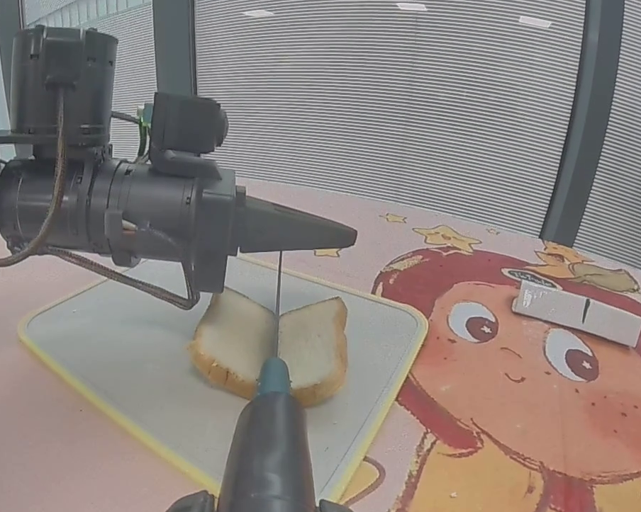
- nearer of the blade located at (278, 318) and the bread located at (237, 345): the bread
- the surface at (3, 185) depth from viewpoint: 0.164 m
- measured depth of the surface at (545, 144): 1.095 m
